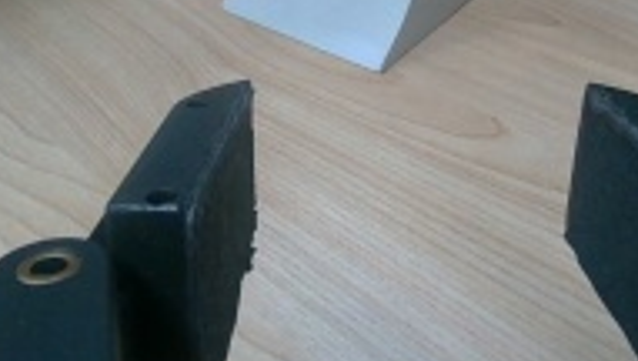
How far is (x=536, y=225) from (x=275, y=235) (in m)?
0.07

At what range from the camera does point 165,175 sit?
0.08m

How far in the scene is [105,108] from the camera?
0.25 meters

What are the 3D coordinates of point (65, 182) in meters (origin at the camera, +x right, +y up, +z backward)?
(-0.077, 0.000, -0.223)

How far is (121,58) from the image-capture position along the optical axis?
0.27 m

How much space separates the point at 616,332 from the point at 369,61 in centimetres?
12.4

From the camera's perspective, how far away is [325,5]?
28.3 cm

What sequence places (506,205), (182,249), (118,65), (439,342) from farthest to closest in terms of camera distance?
1. (118,65)
2. (506,205)
3. (439,342)
4. (182,249)

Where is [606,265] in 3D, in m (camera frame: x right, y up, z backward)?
(0.038, -0.011, -0.096)

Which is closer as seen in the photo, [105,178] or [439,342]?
[439,342]

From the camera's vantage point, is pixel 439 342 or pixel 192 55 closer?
pixel 439 342

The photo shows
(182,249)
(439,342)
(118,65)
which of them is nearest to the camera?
(182,249)

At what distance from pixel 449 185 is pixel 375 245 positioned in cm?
3.0

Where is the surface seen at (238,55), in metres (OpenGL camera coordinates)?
(-0.029, 0.046, -0.265)

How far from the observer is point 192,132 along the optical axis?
0.09m

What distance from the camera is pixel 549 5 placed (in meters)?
0.27

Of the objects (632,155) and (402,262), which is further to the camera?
(402,262)

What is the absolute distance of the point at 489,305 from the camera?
0.580ft

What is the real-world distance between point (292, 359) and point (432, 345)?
0.03 meters

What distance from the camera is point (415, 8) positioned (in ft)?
0.79

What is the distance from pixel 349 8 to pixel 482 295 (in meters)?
0.14

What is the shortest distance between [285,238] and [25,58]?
0.14m

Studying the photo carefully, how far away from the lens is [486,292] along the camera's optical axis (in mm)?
180
